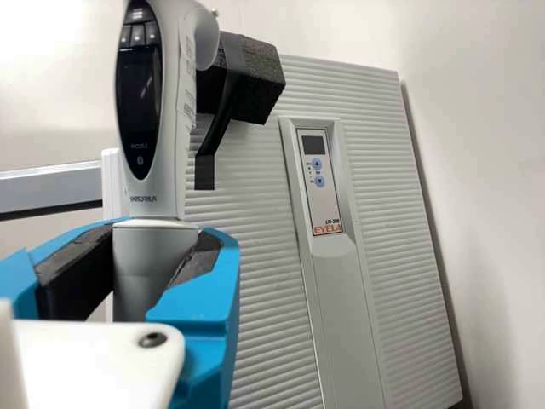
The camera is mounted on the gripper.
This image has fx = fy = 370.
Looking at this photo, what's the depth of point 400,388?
37.3 cm

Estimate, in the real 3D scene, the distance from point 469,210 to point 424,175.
6.6 cm

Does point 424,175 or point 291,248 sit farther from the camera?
point 424,175

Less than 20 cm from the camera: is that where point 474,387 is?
no

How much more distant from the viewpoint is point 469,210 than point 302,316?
5.7 cm

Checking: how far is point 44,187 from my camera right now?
37.9 cm

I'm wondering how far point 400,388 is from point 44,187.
40.9 cm

